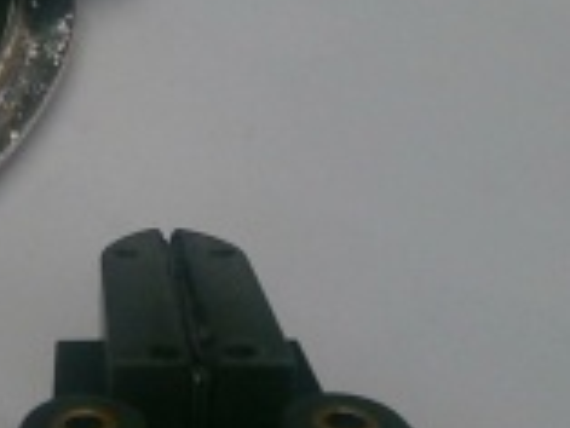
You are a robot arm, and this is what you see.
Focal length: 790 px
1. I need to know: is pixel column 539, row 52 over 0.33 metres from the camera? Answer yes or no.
No
